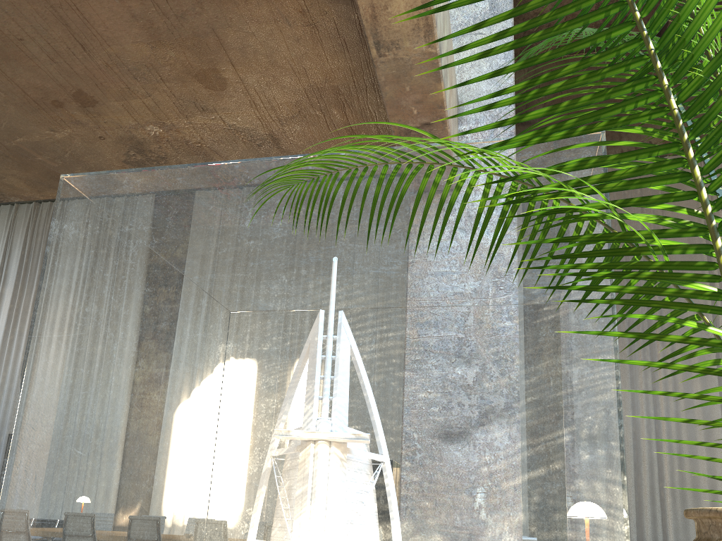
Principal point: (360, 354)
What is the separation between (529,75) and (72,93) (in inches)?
486

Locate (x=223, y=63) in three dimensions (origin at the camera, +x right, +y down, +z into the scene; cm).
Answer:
(-87, -185, 393)

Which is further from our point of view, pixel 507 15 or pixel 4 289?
pixel 4 289

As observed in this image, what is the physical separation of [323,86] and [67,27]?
1.57 metres

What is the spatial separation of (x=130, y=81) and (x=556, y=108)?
4433mm

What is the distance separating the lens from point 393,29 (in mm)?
2904

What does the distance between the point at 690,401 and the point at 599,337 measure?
41.5 metres

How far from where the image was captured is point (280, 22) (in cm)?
359

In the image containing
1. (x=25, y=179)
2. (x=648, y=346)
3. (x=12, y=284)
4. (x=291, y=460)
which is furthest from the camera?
(x=291, y=460)

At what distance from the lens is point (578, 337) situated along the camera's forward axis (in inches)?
1929

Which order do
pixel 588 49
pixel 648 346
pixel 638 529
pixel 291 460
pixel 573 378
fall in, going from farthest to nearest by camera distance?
1. pixel 573 378
2. pixel 291 460
3. pixel 588 49
4. pixel 648 346
5. pixel 638 529

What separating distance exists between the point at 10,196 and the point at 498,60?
14.8 ft

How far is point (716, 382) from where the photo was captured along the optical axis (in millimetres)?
11429

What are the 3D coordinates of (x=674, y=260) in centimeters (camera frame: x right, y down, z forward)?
(616, -185, 1217)

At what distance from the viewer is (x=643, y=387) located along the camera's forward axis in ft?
38.4

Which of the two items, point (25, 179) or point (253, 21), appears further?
point (25, 179)

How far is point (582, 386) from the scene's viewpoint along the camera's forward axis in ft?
160

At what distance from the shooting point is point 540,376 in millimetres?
61497

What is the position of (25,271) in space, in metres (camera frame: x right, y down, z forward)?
(-8.43, -2.08, 15.59)

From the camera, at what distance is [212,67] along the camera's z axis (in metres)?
3.98

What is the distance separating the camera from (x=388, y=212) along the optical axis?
0.56m

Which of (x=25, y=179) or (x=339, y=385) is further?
(x=339, y=385)

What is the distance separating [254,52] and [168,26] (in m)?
0.51
